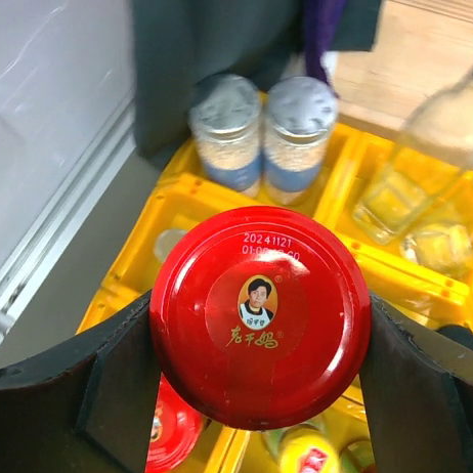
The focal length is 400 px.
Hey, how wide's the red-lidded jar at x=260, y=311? ~6cm.
